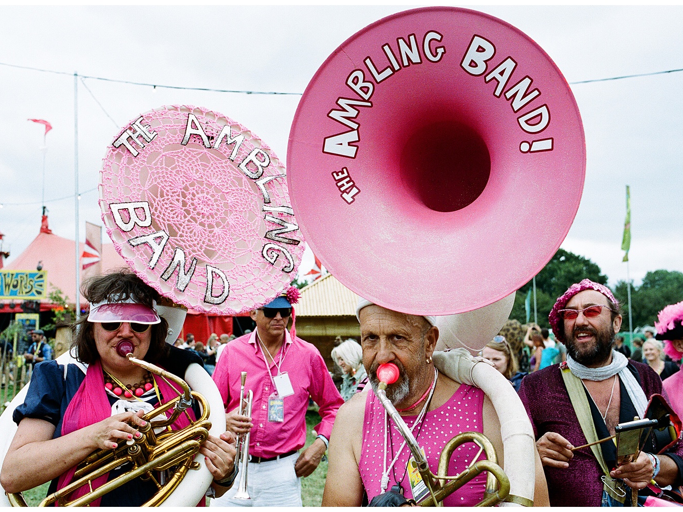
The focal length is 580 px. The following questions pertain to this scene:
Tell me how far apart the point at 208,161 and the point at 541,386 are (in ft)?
5.79

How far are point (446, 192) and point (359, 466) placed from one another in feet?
3.17

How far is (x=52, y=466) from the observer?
1807 mm

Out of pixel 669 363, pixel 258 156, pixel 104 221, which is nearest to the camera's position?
pixel 104 221

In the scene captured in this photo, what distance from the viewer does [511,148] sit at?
5.65ft

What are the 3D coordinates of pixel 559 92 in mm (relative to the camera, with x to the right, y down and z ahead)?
(599, -448, 1591)

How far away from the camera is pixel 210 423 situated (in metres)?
2.03

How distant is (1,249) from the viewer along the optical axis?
25.9 metres

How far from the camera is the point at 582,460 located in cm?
240

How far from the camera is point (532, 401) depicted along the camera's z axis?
2.63 m

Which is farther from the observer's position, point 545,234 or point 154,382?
point 154,382

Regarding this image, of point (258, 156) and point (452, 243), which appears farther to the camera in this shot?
point (258, 156)

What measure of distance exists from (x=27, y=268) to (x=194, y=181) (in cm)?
2031

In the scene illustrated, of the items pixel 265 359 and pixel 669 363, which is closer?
pixel 265 359

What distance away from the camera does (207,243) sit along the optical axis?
213cm

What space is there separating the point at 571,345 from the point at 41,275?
54.9 ft

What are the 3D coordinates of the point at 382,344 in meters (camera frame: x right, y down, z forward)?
(0.13, 0.28, 1.84)

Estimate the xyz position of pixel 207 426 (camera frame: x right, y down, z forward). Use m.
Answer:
(-0.47, 0.59, 2.02)

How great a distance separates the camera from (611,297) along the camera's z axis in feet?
8.81

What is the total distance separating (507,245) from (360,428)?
83 cm

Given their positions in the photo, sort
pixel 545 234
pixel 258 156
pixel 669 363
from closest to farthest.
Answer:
pixel 545 234
pixel 258 156
pixel 669 363

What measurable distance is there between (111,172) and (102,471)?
98 centimetres

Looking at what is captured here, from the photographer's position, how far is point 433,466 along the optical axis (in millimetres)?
1822
